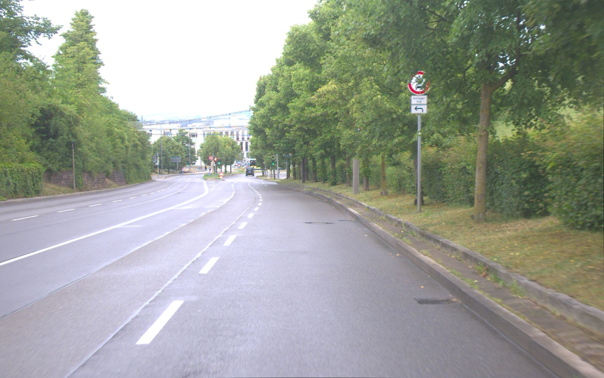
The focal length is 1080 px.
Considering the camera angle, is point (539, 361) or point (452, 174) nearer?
point (539, 361)

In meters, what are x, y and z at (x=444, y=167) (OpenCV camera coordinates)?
(4.11, -0.49, 30.59)

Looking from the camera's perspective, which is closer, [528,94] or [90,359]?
[90,359]

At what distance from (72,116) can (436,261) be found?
157ft

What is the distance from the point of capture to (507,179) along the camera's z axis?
70.7 feet

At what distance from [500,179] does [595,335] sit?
13366 millimetres

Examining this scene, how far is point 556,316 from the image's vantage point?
9.91 metres

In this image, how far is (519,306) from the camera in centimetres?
1079

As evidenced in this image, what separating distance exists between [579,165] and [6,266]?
8.58 m

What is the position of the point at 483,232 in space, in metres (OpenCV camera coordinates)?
(3.23, 0.84, 19.01)

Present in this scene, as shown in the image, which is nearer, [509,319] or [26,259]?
[509,319]

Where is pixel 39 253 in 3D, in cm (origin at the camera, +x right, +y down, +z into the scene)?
(-441, 115, 1825)

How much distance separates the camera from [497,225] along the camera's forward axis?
19.6m

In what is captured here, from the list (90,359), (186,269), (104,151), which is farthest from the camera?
(104,151)

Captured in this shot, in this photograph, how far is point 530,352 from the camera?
907 centimetres

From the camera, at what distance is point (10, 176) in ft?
142

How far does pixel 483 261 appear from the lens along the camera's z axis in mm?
14732

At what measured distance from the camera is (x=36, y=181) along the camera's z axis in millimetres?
47698

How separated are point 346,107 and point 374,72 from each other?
740 inches

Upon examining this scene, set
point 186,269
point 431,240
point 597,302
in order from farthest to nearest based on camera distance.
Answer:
point 431,240
point 186,269
point 597,302

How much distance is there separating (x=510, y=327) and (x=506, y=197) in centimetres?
1180

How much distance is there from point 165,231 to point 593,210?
1197 centimetres

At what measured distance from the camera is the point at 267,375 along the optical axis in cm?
786
